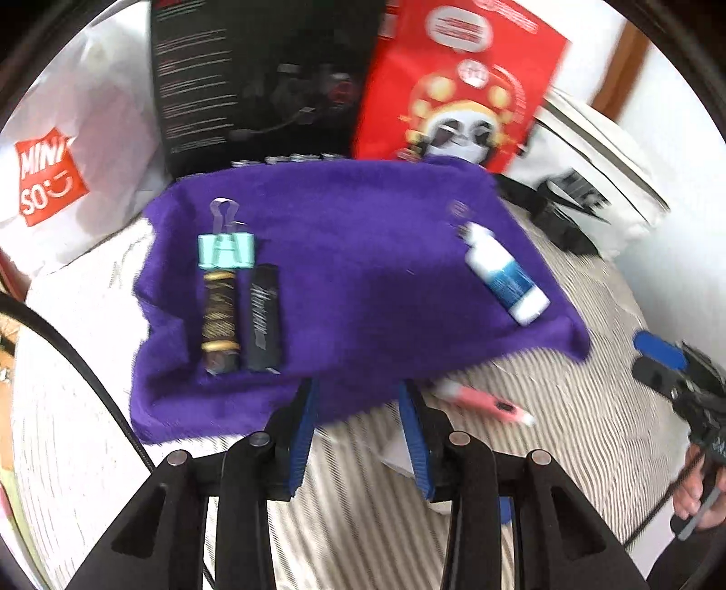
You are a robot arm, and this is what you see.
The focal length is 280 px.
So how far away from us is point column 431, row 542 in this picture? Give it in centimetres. Point column 431, row 542 appears at a camera distance of 13 cm.
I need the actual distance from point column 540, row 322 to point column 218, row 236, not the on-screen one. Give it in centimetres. The real-world distance between point column 540, row 322 and point column 218, row 236 is approximately 26 cm.
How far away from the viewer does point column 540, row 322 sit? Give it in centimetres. By my estimate, point column 540, row 322 is 19 cm from the camera.
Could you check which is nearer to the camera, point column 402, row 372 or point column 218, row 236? For point column 402, row 372 versus point column 218, row 236, closer to the camera is point column 402, row 372.
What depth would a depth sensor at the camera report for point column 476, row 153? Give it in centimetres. The z-distance from the camera to point column 476, row 153 is 29 cm.
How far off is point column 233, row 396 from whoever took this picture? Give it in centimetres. The range from the camera to point column 233, row 396 is 13 cm.
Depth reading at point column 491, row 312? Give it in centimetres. Point column 491, row 312 lies at roughly 22 cm from the camera.
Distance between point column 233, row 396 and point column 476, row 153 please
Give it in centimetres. Between point column 233, row 396 and point column 476, row 153, the distance is 37 cm.
